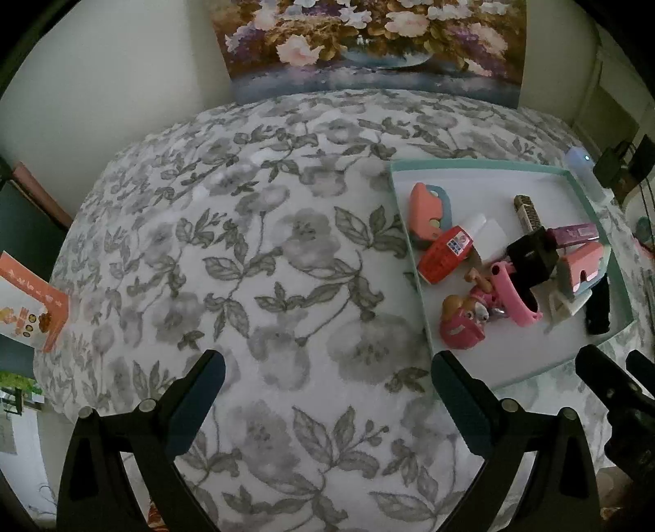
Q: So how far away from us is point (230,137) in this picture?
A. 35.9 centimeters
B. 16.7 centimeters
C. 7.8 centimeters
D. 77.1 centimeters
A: A
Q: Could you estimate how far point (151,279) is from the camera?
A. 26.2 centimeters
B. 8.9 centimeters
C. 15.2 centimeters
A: A
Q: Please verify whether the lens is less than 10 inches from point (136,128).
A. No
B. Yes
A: A
